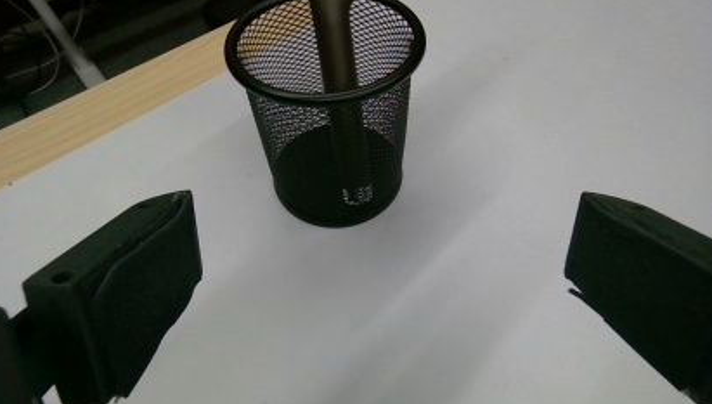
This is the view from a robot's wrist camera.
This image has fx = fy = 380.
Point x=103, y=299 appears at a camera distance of 2.4 inches.
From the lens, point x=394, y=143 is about 7.5 inches away.
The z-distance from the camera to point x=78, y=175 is 9.9 inches.
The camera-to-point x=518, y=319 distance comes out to 7.5 inches.
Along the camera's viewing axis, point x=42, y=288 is 2.2 inches out.
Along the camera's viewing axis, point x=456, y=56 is 12.5 inches out.
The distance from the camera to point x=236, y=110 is 11.3 inches.
